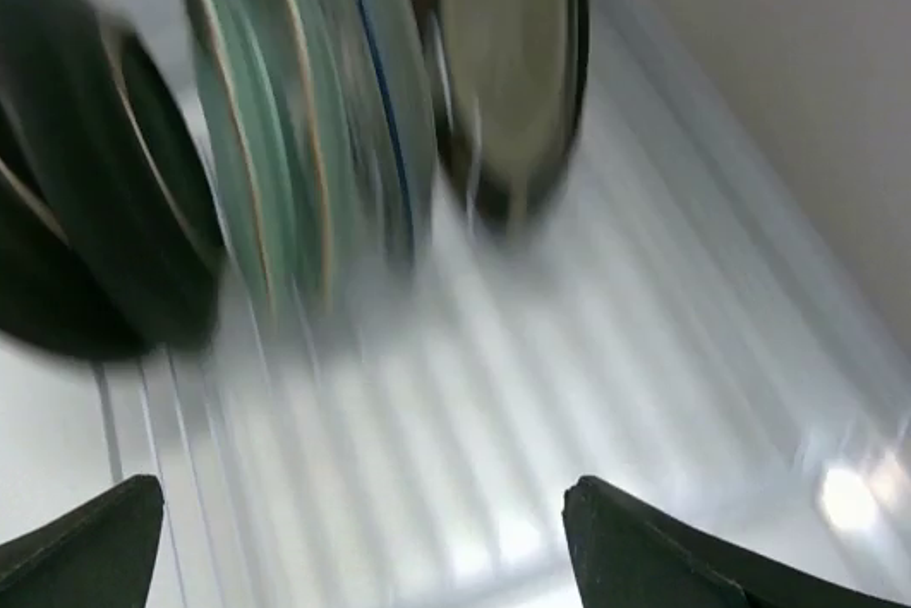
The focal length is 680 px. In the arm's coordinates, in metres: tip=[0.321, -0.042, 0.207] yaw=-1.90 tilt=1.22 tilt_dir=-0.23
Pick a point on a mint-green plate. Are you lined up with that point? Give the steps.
Mint-green plate: pixel (230, 66)
Spot straight below the gripper: (483, 574)
Offset right in the picture ≈ -0.063 m
Offset up in the picture ≈ 0.179 m
Picture right, in the arm's axes = (cos(yaw), sin(yaw)) = (cos(-1.90), sin(-1.90)) = (-0.323, -0.946)
Picture up, in the arm's axes = (-sin(yaw), cos(yaw)) = (0.946, -0.323)
Move = offset right × picture right + offset up × picture up = -0.063 × (-0.323, -0.946) + 0.179 × (0.946, -0.323) = (0.190, 0.002) m
Goal = tip + move = (0.321, -0.042) + (0.190, 0.002) = (0.511, -0.040) m
Distance to move = √(0.190² + 0.002²) = 0.190 m
Lined up (within 0.02 m)? 0.190 ≥ 0.02, so no
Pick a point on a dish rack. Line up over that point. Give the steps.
Dish rack: pixel (368, 464)
Spot straight below the gripper: (483, 574)
Offset right in the picture ≈ -0.059 m
Offset up in the picture ≈ 0.062 m
Picture right, in the arm's axes = (cos(yaw), sin(yaw)) = (cos(-1.90), sin(-1.90)) = (-0.323, -0.946)
Picture up, in the arm's axes = (-sin(yaw), cos(yaw)) = (0.946, -0.323)
Move = offset right × picture right + offset up × picture up = -0.059 × (-0.323, -0.946) + 0.062 × (0.946, -0.323) = (0.078, 0.036) m
Goal = tip + move = (0.321, -0.042) + (0.078, 0.036) = (0.399, -0.006) m
Distance to move = √(0.078² + 0.036²) = 0.086 m
Lined up already (within 0.02 m)? 0.086 ≥ 0.02, so no
